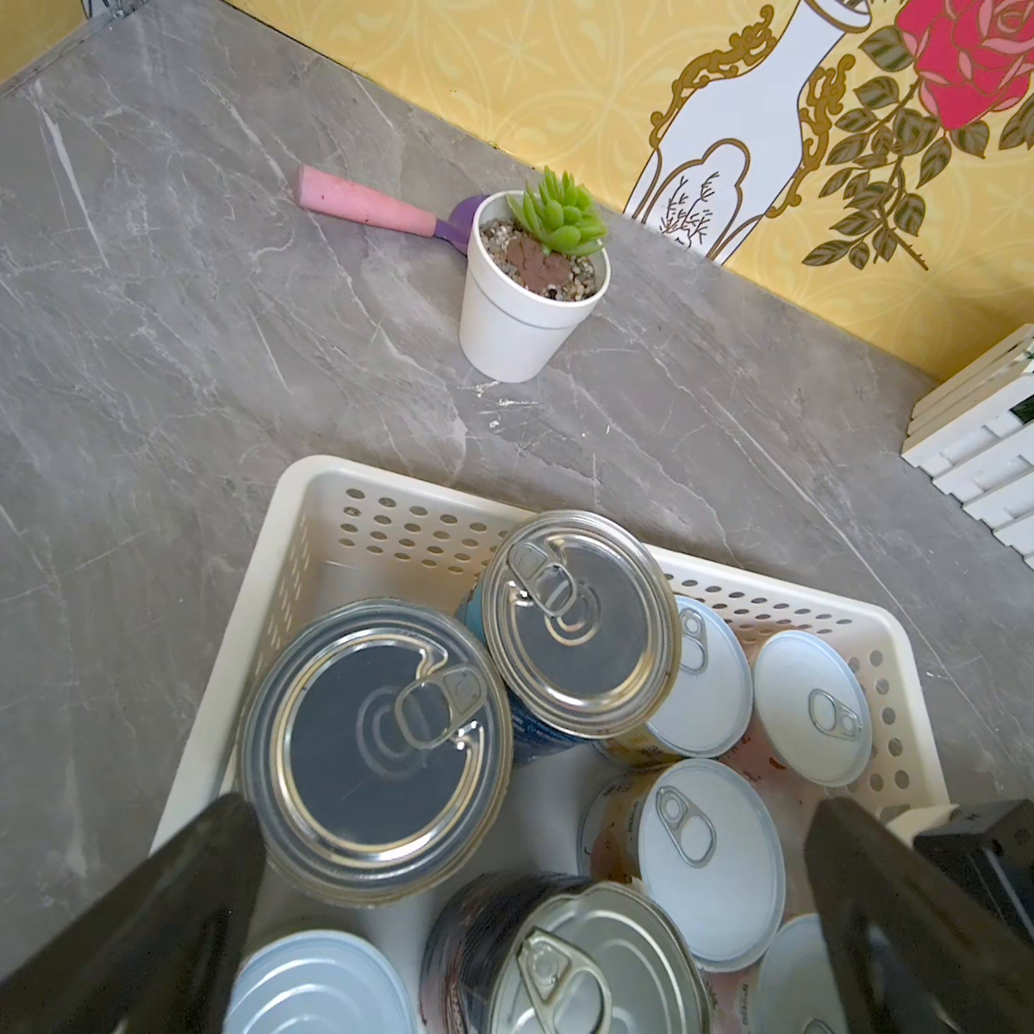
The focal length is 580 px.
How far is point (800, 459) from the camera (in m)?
0.496
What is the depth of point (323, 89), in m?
0.494
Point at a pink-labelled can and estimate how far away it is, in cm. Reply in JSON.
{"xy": [678, 834], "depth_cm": 25.2}
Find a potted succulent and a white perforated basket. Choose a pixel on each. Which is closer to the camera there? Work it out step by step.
Potted succulent: pixel (540, 270), depth: about 36.0 cm
White perforated basket: pixel (362, 529), depth: about 28.7 cm
Comparison: 28.7 < 36.0
Closer: white perforated basket
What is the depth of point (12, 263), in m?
0.328
